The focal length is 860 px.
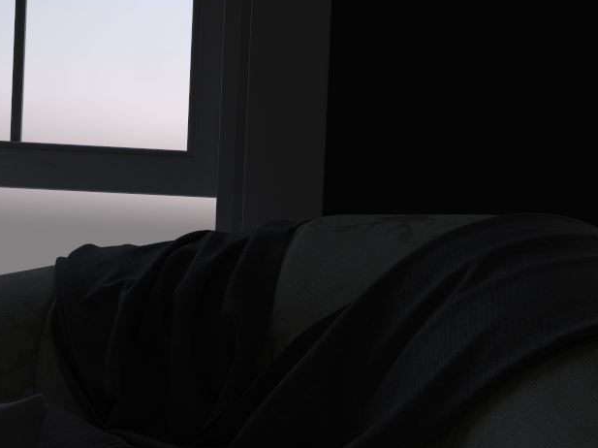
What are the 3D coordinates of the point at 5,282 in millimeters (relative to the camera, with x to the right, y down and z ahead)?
(-502, 102, 1516)

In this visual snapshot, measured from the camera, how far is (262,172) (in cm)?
195

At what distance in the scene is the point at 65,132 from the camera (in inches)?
80.7

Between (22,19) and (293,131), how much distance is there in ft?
2.21

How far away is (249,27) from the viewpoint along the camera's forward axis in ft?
6.56

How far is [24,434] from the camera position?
106 centimetres

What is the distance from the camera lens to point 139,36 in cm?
206

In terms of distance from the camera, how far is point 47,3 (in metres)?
2.05

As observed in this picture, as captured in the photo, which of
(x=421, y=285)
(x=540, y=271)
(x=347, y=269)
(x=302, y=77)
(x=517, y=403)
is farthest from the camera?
(x=302, y=77)

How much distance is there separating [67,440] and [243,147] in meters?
0.97

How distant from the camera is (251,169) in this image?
1.95m

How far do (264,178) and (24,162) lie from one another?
1.81 ft

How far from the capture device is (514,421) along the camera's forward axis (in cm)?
76

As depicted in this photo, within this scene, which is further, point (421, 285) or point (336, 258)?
point (336, 258)

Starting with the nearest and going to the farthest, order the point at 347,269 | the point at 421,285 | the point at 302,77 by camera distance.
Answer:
the point at 421,285
the point at 347,269
the point at 302,77

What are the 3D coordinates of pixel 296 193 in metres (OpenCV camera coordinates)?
(-0.01, -0.07, 1.95)

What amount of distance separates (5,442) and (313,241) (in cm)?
51

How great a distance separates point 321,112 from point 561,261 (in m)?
1.10

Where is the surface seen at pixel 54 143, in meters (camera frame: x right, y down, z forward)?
(-0.56, -0.19, 2.05)

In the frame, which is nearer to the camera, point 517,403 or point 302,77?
point 517,403

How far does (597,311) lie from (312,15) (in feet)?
4.27

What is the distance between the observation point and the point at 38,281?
1.49m

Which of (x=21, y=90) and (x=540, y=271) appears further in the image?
(x=21, y=90)
